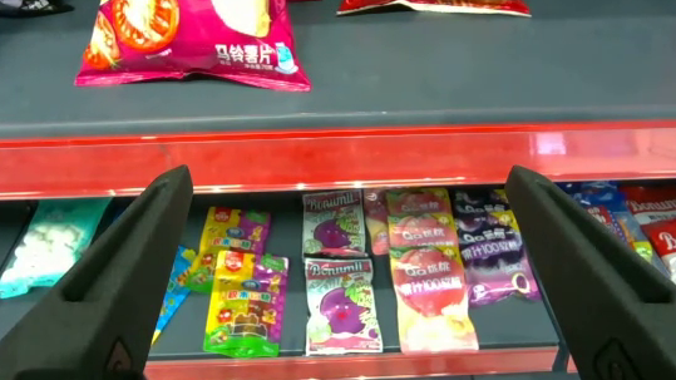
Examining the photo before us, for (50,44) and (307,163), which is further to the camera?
(50,44)

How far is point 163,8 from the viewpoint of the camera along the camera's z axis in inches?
10.17

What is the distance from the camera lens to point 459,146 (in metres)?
0.267

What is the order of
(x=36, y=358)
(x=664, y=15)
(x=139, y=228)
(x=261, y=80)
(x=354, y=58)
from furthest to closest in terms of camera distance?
(x=664, y=15) → (x=354, y=58) → (x=261, y=80) → (x=139, y=228) → (x=36, y=358)

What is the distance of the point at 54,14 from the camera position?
380 mm

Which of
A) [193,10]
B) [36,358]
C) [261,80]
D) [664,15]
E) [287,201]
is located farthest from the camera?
[287,201]

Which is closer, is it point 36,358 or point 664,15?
point 36,358

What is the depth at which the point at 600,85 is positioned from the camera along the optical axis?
306 mm

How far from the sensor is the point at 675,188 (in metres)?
0.762

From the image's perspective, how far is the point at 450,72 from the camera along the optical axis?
31.0 cm

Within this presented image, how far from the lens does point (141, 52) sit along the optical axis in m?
0.277

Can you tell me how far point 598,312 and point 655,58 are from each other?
0.345 m

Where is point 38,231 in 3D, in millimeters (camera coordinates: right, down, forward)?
(-460, 64, 607)

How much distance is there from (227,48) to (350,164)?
111 millimetres

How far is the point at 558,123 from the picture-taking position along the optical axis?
27.5 cm

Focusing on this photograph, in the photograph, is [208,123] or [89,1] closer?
[208,123]

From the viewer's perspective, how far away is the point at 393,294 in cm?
63.6

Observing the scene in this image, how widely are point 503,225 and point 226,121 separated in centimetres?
57.4

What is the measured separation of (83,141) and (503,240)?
622 mm

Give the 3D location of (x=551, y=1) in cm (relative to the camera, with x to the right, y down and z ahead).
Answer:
(20.3, -17.9, 40.0)

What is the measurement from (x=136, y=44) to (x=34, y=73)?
4.24 inches

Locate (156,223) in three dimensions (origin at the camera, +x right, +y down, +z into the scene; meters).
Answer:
(-0.043, 0.008, 0.096)

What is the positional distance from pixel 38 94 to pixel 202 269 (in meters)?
0.431
